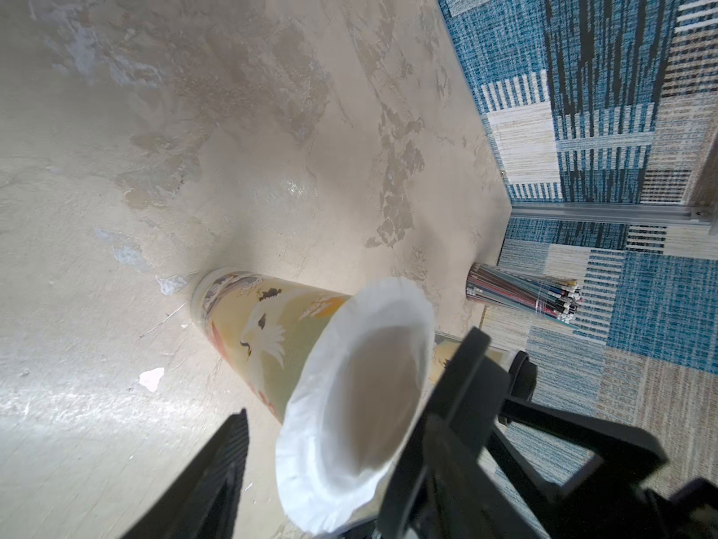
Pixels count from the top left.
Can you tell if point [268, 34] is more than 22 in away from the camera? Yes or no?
no
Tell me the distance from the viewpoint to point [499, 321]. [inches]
34.4 in
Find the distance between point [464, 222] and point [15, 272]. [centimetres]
60.4 cm
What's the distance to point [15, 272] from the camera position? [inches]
6.2 in
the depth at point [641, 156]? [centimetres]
61.0 cm
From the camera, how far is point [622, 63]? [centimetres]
47.0 cm
